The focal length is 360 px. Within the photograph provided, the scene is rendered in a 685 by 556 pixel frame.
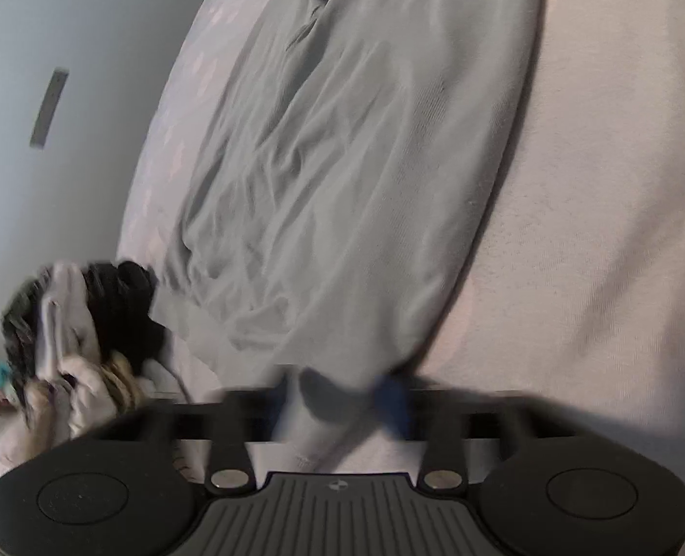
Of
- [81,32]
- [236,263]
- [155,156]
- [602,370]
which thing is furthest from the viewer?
[81,32]

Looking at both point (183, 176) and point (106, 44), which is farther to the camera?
point (106, 44)

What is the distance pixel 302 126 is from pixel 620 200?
0.607ft

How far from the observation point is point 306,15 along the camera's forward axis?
25.4 cm

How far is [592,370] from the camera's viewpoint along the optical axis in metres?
0.08

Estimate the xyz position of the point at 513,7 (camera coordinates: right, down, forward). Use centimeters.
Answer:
(7.0, -11.2, 10.6)

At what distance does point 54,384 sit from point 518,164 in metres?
0.41

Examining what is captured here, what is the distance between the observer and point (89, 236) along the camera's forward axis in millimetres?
1519

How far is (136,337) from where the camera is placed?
39.2 centimetres

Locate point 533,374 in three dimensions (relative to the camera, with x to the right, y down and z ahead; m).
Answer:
(0.059, 0.029, 0.099)

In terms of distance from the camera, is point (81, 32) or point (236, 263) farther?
point (81, 32)

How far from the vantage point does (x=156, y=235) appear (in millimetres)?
504

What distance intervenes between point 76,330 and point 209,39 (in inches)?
22.52

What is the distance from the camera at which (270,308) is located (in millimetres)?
199

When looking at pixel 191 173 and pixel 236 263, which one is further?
pixel 191 173

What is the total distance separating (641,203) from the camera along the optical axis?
2.99 inches

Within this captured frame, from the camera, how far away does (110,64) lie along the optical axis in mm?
1320

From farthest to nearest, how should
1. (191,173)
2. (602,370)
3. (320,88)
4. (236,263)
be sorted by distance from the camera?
(191,173) > (236,263) > (320,88) > (602,370)

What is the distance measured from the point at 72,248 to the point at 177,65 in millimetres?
1199

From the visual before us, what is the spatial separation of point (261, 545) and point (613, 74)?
6.10 inches

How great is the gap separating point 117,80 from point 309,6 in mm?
1739

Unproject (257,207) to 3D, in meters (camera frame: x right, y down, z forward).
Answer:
(-0.059, -0.050, 0.247)

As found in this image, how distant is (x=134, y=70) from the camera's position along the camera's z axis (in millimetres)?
1399
